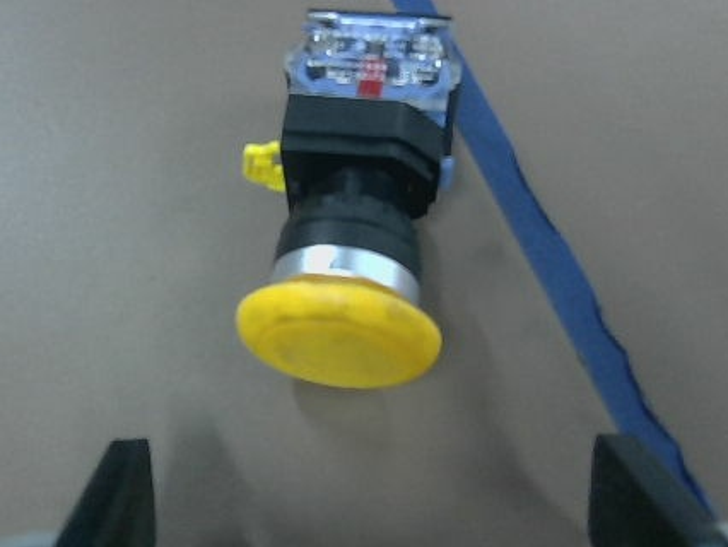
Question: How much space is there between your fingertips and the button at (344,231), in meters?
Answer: 0.047 meters

